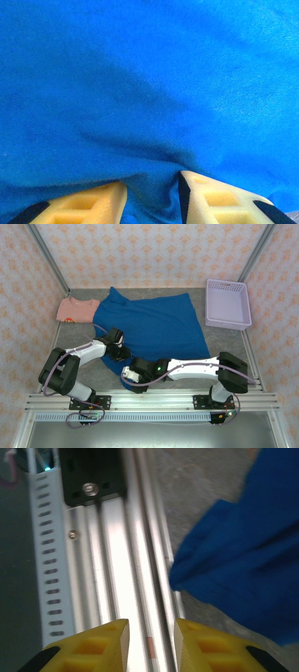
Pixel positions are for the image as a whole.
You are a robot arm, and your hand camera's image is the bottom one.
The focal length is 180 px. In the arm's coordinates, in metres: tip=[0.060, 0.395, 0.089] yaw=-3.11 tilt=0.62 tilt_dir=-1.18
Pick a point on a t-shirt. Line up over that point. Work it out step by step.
T-shirt: at (238, 550)
Where the gripper would land: (171, 606)
Offset right in the image: about 0.057 m
Offset up in the image: about 0.047 m
Image right, in the arm's axes = (cos(yaw), sin(yaw)) = (cos(-3.11), sin(-3.11)) = (-1.000, -0.032)
Image up, in the arm's axes = (-sin(yaw), cos(yaw)) = (0.032, -1.000)
Move = offset right * image right + offset up * image up = 0.057 * (-1.000, -0.032) + 0.047 * (0.032, -1.000) = (-0.055, -0.049) m
New position = tip + move = (0.060, 0.395) + (-0.055, -0.049) = (0.005, 0.346) m
Length of the move = sqrt((-0.055)^2 + (-0.049)^2) = 0.074 m
Lined up already (within 0.02 m)? 0.074 >= 0.02, so no
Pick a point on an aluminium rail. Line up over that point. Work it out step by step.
Aluminium rail: at (116, 564)
Where the gripper would land: (171, 606)
Offset right in the image: about -0.053 m
Offset up in the image: about 0.039 m
Image right, in the arm's axes = (cos(yaw), sin(yaw)) = (cos(-3.11), sin(-3.11)) = (-1.000, -0.032)
Image up, in the arm's axes = (-sin(yaw), cos(yaw)) = (0.032, -1.000)
Move = offset right * image right + offset up * image up = -0.053 * (-1.000, -0.032) + 0.039 * (0.032, -1.000) = (0.054, -0.037) m
New position = tip + move = (0.060, 0.395) + (0.054, -0.037) = (0.114, 0.358) m
Length of the move = sqrt(0.054^2 + (-0.037)^2) = 0.065 m
Lined up already (within 0.02 m)? 0.065 >= 0.02, so no
